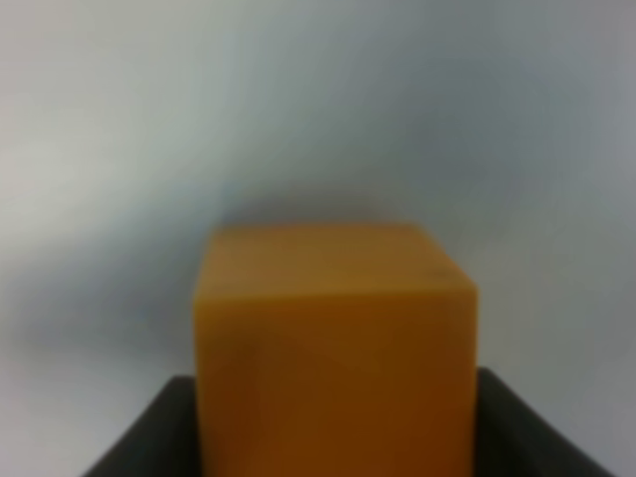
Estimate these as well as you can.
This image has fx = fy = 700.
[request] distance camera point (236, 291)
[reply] 10 cm
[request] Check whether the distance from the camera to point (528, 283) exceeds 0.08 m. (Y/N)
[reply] Y
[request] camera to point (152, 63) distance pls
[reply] 13 cm
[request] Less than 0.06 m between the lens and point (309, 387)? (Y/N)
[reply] N
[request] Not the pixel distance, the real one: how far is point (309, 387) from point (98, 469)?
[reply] 3 cm
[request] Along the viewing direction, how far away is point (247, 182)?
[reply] 14 cm
